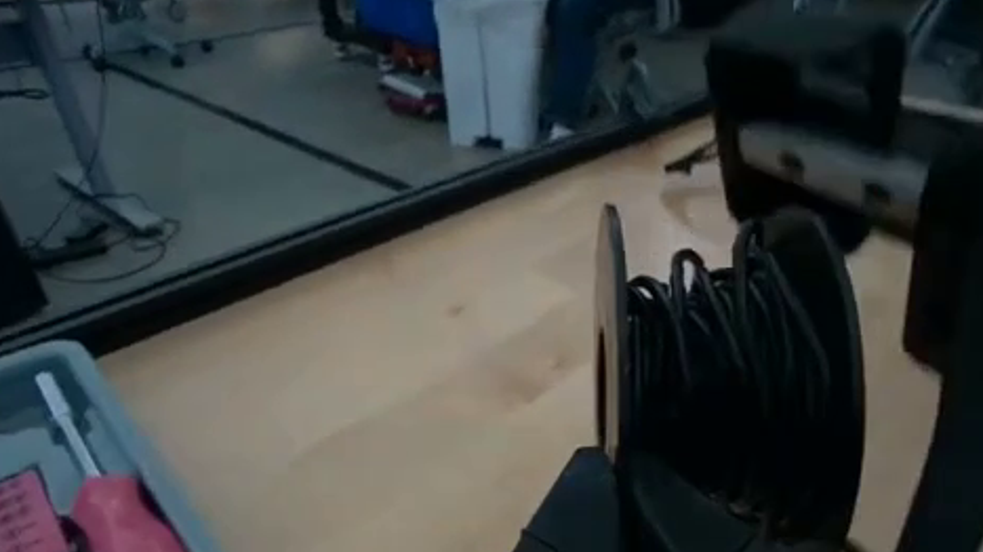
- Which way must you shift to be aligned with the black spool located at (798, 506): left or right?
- right
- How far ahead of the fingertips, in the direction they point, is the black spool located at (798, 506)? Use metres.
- 0.006 metres
